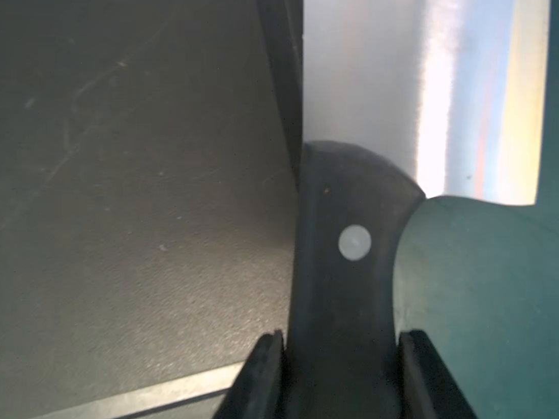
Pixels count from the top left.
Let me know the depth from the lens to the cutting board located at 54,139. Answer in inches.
About 5.9 inches from the camera.

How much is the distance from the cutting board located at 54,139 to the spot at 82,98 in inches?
About 0.7 inches.

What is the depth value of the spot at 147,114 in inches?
The depth is 5.7 inches.

